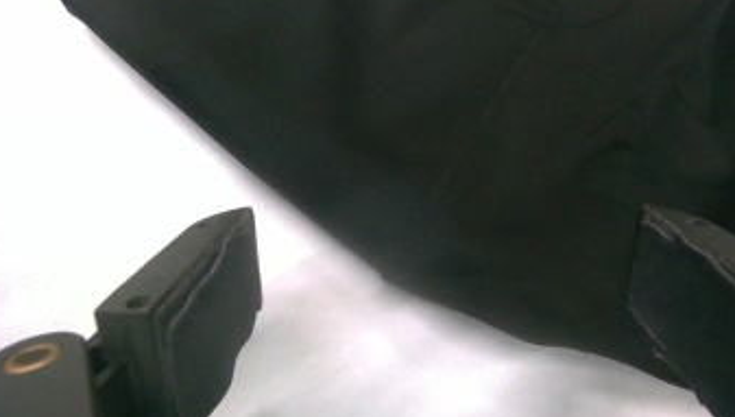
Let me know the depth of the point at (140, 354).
I'd say 6.4 centimetres.
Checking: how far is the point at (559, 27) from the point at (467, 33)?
Looks like 3.7 centimetres.
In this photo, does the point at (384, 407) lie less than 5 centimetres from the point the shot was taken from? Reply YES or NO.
NO
